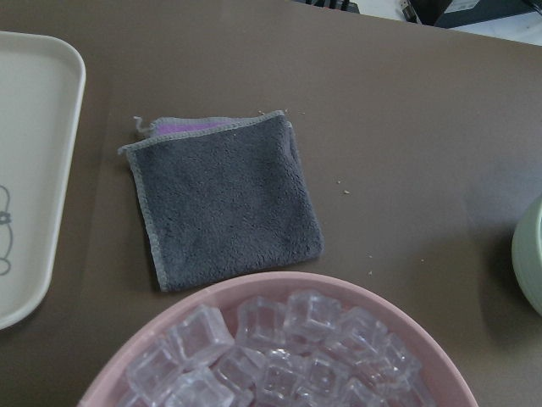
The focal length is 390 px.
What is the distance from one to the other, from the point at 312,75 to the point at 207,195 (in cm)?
15.3

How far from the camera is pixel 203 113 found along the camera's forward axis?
324 mm

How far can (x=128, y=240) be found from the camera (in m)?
0.281

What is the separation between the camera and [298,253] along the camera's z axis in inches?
11.29

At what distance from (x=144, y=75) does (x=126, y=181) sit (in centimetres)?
9.6

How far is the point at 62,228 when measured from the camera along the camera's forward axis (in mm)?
276

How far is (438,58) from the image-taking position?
389 mm

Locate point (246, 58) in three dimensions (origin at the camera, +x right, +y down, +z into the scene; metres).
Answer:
(-0.022, -0.129, 0.350)

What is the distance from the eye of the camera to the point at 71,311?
260 mm

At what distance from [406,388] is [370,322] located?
4.2 cm

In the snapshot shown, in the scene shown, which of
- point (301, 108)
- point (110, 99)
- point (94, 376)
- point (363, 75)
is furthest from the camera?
point (363, 75)

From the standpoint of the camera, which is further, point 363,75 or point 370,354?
point 363,75

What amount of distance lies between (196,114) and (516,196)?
292mm

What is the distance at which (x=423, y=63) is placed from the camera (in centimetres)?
38.4

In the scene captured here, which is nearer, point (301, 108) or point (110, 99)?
point (110, 99)

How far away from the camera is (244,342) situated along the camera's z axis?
216 mm

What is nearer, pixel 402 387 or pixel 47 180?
pixel 402 387

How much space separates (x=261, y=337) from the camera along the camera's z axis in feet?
0.709

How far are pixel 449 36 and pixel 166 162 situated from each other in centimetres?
31.5

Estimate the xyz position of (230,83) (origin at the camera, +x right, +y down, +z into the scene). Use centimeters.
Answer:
(-3.6, -10.3, 33.8)

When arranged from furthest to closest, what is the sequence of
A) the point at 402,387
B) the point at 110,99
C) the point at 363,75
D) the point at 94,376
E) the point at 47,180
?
the point at 363,75
the point at 110,99
the point at 47,180
the point at 94,376
the point at 402,387

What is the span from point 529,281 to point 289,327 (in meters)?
0.193

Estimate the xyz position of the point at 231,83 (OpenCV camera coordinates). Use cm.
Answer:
(-3.5, -10.3, 33.8)
